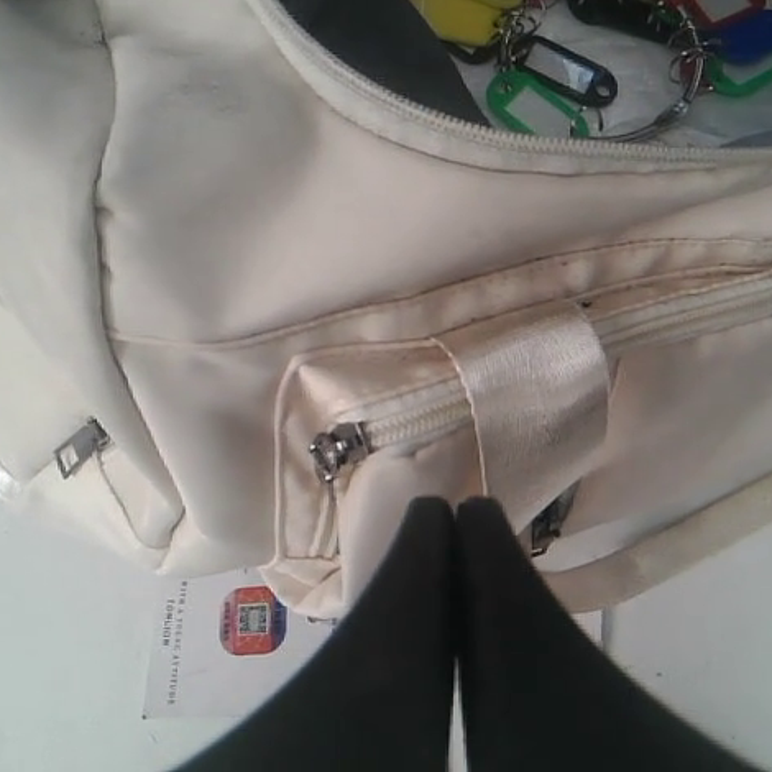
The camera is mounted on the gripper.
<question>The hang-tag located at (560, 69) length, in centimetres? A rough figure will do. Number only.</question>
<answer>6</answer>
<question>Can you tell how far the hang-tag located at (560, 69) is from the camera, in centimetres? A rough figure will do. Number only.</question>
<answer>42</answer>
